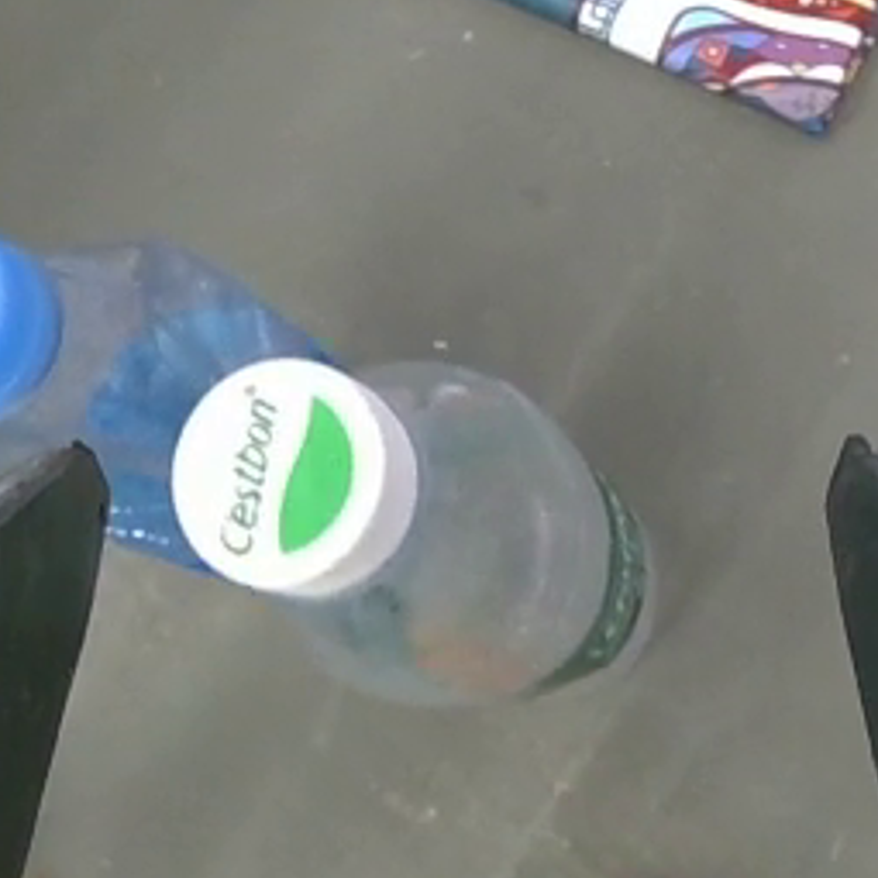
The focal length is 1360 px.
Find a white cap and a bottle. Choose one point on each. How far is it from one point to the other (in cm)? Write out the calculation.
White cap: at (297, 463), depth ≈ 18.4 cm
Bottle: at (449, 556), depth ≈ 21.7 cm
Difference across the image ≈ 2.7 cm
Depth difference = 21.7 - 18.4 = 3.3 cm
Distance = √(difference across the image² + depth difference²) = √(2.7² + 3.3²) = 4.3 cm
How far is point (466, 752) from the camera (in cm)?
39.2
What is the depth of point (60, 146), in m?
0.48
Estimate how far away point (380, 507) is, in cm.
18.4
